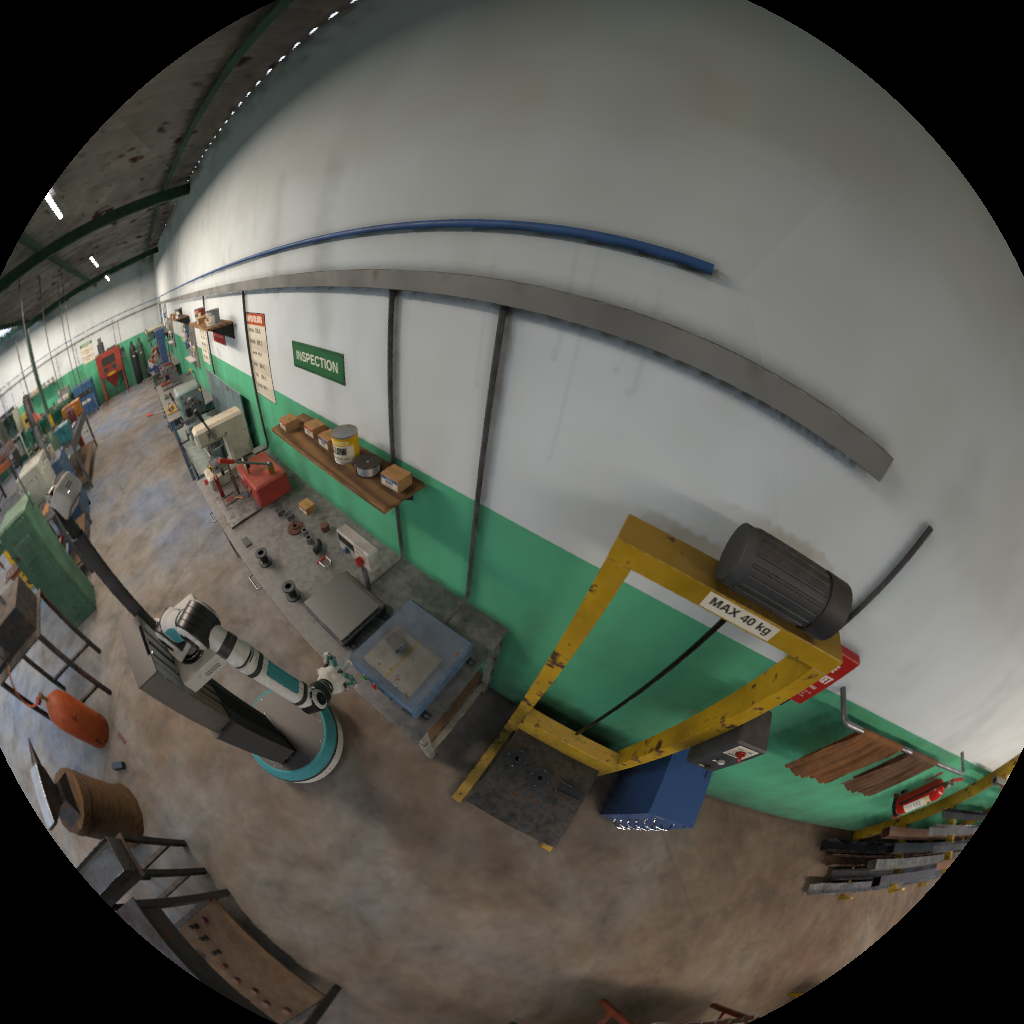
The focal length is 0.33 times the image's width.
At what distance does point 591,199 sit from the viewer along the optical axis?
0.476 metres

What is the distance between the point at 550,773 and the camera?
54.93 inches

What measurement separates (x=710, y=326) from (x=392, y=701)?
4.967ft

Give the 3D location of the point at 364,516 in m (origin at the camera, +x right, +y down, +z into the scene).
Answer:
(-0.780, 0.024, 1.683)

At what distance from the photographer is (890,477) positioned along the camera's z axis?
1.305ft

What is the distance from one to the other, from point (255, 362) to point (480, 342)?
6.136ft

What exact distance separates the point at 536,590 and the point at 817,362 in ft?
3.607

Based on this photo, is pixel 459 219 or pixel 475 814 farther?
pixel 475 814

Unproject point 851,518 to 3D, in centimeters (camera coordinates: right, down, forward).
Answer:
(77.2, 1.5, 49.6)

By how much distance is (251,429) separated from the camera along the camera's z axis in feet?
7.369

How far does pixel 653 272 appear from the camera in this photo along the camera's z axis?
51.4cm

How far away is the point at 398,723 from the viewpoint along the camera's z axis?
1.060 meters

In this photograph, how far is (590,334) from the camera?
65.9cm

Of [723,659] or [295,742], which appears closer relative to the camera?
[723,659]

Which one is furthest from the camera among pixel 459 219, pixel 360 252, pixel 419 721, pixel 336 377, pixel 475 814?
pixel 475 814

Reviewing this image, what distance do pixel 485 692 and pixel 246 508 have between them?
1928mm

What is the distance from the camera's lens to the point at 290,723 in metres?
1.346

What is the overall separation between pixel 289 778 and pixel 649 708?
6.213 feet

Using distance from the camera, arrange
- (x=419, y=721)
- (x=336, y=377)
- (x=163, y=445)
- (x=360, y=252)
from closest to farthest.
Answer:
(x=360, y=252) < (x=419, y=721) < (x=336, y=377) < (x=163, y=445)

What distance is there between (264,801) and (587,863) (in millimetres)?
1927

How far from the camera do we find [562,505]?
951 millimetres

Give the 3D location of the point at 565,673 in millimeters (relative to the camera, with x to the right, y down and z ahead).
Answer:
(246, 743, 1429)

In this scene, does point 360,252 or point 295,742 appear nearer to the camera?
point 360,252
